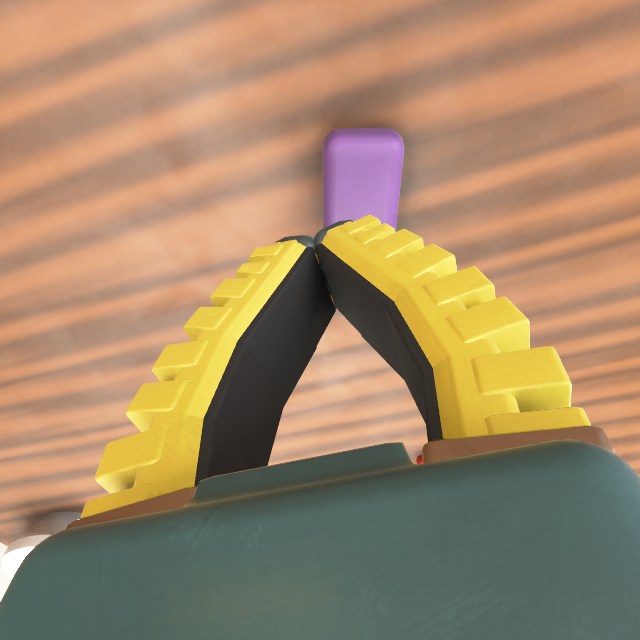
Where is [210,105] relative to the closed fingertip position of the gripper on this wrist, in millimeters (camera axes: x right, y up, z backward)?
(-43, 64, -20)

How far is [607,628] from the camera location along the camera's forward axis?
3.4 cm

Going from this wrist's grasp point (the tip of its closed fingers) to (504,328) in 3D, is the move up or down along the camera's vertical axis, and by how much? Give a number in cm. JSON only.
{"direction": "down", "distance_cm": 1.7}

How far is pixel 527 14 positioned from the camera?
143mm

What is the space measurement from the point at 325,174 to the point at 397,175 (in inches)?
1.05

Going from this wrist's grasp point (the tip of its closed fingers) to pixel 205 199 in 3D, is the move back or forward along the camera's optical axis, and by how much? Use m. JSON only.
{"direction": "forward", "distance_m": 0.043}

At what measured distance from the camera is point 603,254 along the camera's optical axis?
7.87 inches

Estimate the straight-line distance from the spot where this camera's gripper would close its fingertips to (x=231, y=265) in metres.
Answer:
0.077

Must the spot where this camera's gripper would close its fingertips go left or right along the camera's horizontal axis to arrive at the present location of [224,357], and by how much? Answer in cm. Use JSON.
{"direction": "left", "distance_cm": 2.4}

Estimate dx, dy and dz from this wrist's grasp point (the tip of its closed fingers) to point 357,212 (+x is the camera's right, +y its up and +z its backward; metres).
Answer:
(0.013, 0.026, -0.028)

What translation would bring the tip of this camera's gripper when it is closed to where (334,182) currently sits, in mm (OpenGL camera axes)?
(3, 36, -21)

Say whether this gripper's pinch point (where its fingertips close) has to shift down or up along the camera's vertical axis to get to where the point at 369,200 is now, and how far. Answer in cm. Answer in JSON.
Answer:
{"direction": "up", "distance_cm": 3.0}

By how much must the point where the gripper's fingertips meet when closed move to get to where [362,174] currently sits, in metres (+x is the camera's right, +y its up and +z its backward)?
(0.014, 0.038, -0.018)

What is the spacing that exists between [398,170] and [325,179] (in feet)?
0.089

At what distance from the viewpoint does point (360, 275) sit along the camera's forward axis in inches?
4.24

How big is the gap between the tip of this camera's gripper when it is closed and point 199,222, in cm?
7.8

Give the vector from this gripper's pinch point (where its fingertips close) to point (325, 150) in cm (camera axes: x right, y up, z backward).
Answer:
(0.0, 4.6, -1.6)

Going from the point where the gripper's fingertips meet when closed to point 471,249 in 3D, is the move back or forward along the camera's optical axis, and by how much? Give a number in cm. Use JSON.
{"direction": "forward", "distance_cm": 5.8}

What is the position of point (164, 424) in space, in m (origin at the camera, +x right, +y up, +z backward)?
(-0.031, -0.021, -0.084)

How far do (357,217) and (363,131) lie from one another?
1.22 inches
